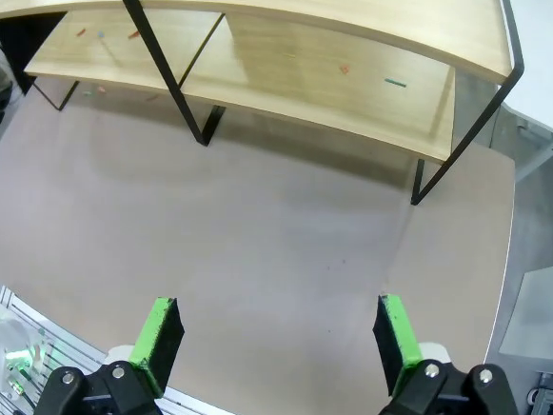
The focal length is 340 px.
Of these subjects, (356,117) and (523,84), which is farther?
(523,84)

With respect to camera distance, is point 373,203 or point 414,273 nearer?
point 414,273

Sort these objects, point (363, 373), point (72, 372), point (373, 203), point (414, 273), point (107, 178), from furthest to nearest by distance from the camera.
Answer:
point (107, 178) → point (373, 203) → point (414, 273) → point (363, 373) → point (72, 372)

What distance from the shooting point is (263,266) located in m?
0.548

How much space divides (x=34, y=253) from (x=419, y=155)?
2.388 feet

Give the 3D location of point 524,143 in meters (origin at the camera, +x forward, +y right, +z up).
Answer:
(1.190, 1.077, 0.281)

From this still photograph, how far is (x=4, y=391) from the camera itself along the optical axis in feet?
1.840

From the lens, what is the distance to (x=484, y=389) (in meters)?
0.071

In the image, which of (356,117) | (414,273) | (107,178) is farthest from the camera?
(107,178)

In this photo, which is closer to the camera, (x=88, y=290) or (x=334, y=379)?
(x=334, y=379)

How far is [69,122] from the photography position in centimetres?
67.5

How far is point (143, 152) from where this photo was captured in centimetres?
63.1

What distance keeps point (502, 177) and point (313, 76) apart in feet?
1.368

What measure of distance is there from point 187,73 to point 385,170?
1.215 feet

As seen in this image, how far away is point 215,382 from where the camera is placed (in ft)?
1.621

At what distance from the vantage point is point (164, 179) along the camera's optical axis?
1.998 feet

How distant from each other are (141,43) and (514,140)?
1423 mm

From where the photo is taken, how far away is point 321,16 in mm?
274

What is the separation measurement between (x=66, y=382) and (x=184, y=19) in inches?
23.96

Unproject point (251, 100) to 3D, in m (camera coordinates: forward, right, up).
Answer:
(0.458, -0.034, 0.148)

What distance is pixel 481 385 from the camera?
7.3 cm

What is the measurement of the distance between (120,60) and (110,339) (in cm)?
48.8

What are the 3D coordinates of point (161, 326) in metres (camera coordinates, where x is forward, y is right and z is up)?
(0.111, -0.041, -0.042)
